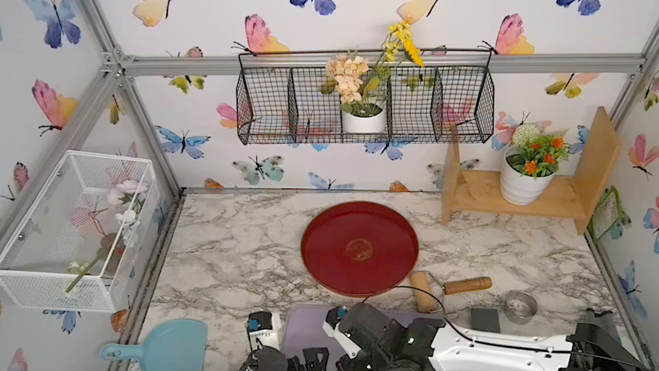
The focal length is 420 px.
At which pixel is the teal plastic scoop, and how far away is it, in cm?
(172, 351), 93.4 cm
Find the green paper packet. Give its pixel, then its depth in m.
(608, 215), 1.128 m
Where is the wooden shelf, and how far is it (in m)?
(573, 197), 1.121 m
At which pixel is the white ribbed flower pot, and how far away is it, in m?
(517, 189), 1.050 m
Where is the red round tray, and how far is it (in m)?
(357, 248), 1.102 m
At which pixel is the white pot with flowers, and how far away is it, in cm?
(361, 119), 93.4 cm
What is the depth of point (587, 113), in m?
1.061
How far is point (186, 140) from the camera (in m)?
1.144
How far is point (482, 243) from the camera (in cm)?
112.2
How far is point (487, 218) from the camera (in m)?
1.169
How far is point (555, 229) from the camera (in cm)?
114.8
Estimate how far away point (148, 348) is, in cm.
92.3
